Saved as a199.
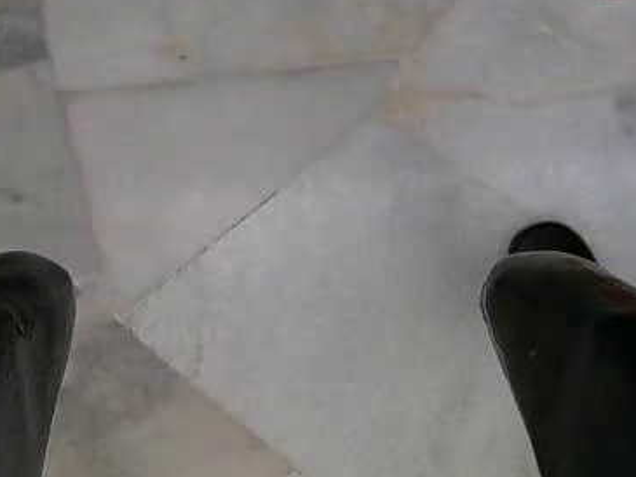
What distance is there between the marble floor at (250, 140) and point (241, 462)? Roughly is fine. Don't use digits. thirty-two centimetres
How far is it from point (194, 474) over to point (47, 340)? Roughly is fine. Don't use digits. sixty-five centimetres
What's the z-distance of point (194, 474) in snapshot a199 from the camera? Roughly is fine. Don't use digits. sixty-nine centimetres
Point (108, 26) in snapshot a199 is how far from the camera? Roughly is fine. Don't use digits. sixty-eight centimetres
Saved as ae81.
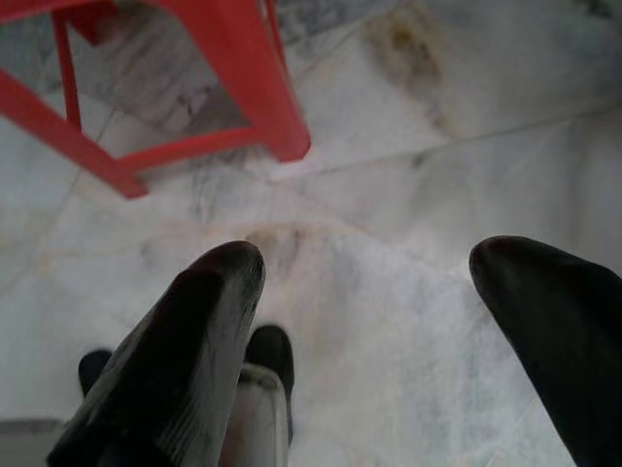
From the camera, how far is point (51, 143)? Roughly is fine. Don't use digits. forty-seven centimetres
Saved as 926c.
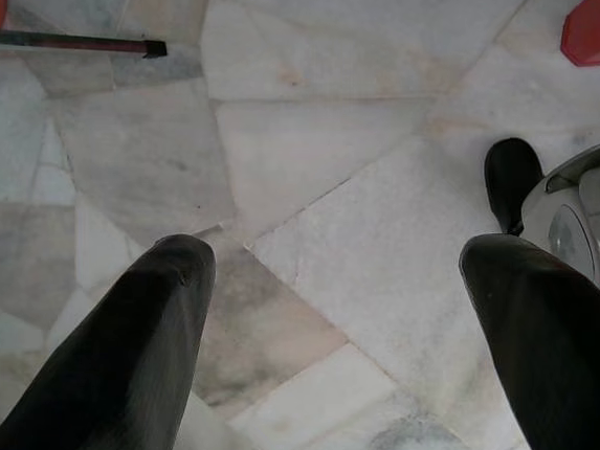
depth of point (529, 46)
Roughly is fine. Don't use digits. fifty-four centimetres
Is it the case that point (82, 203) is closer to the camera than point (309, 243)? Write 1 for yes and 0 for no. 0
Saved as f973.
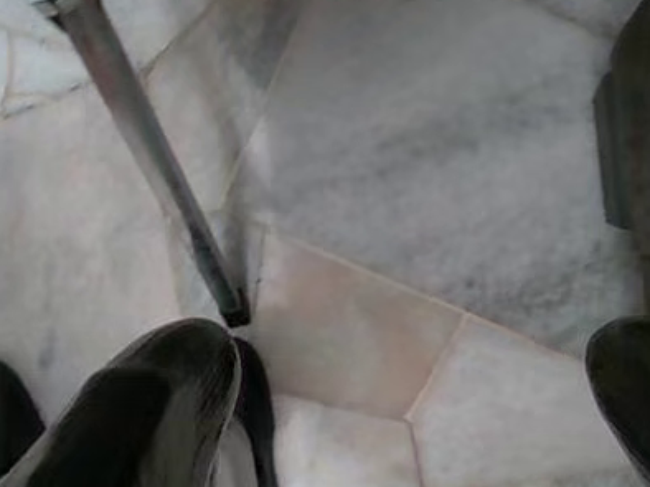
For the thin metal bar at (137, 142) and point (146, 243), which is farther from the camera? point (146, 243)
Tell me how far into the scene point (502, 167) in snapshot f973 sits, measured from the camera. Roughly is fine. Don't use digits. sixty-three centimetres
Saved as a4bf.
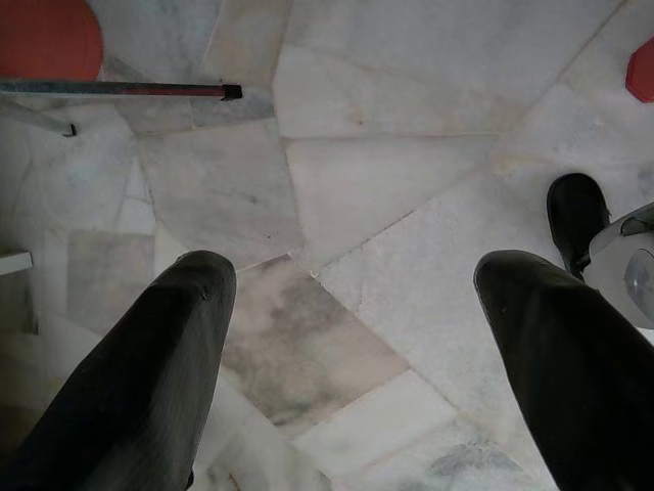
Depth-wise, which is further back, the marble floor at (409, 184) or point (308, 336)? point (308, 336)
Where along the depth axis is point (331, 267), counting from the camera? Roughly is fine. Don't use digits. seventy-one centimetres
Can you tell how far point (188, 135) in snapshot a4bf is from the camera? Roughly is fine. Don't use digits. seventy-six centimetres
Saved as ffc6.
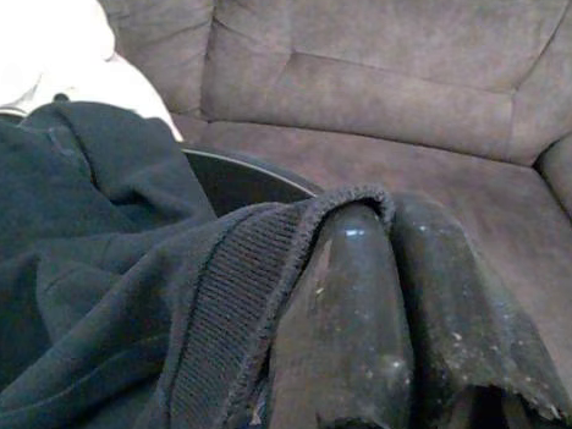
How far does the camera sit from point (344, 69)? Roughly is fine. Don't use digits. eighty-nine centimetres
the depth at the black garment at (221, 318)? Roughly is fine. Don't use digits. nine centimetres
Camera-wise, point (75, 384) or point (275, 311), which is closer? point (275, 311)
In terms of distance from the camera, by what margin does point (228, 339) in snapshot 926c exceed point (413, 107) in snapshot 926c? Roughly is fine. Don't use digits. sixteen centimetres
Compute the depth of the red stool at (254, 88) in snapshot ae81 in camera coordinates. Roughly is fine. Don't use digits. forty-four centimetres
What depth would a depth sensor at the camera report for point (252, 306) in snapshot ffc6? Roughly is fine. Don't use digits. eight centimetres
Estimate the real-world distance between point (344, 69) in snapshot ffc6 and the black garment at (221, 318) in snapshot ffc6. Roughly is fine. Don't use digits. eighty-five centimetres
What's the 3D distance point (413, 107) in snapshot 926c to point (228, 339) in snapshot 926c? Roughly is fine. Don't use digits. fifty centimetres
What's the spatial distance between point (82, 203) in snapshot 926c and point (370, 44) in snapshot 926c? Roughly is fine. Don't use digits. fifty-eight centimetres
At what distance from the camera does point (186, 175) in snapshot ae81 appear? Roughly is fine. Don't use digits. sixty-eight centimetres
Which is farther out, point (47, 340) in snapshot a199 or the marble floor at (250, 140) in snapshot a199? the marble floor at (250, 140) in snapshot a199
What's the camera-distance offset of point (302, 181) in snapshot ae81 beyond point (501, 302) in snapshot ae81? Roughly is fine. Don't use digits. fifty-seven centimetres
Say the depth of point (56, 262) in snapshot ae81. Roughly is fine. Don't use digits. sixty-seven centimetres
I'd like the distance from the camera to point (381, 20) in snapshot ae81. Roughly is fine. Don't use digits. sixty-nine centimetres
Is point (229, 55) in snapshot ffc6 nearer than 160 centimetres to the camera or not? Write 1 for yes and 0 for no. 1
